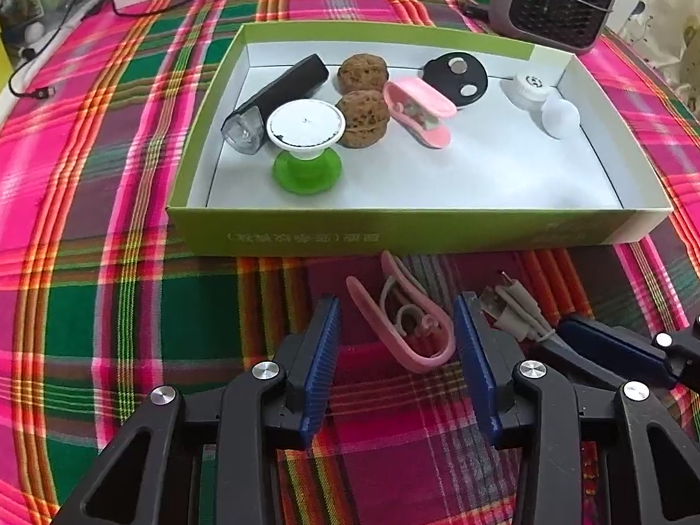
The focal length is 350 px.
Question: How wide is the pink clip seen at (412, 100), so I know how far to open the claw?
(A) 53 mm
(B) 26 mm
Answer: (B)

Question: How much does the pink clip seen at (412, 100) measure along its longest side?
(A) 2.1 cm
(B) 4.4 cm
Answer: (B)

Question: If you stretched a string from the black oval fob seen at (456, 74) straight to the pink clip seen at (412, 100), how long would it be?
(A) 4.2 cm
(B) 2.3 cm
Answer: (A)

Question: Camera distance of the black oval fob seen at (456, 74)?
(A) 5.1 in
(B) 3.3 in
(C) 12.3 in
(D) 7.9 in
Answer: (D)

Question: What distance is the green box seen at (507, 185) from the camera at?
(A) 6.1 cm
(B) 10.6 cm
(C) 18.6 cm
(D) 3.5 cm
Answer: (C)

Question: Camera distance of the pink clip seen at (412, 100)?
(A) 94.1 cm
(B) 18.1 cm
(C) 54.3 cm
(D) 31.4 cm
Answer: (B)

